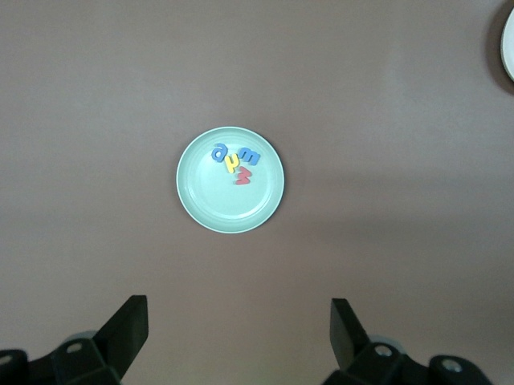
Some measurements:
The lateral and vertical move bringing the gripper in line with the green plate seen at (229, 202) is 49 millimetres left and 11 millimetres up.
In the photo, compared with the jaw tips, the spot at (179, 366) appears lower.
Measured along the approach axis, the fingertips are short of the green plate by 439 millimetres.
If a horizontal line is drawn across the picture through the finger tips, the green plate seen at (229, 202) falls above it.
